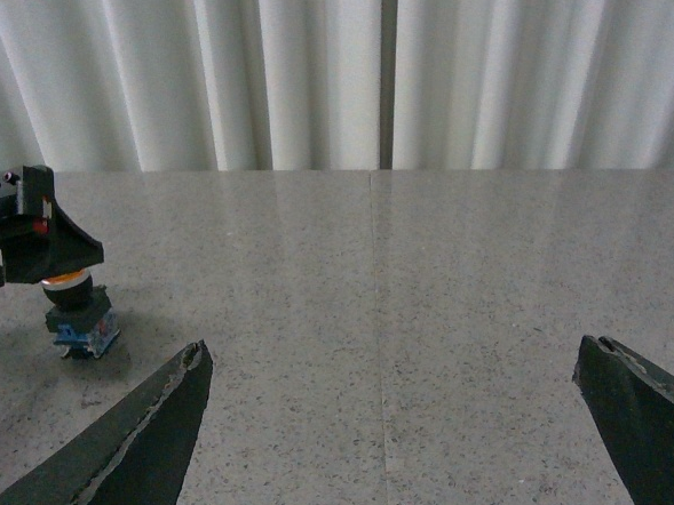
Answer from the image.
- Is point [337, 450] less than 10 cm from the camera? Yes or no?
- no
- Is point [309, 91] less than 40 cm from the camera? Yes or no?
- no
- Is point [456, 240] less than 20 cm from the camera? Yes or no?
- no
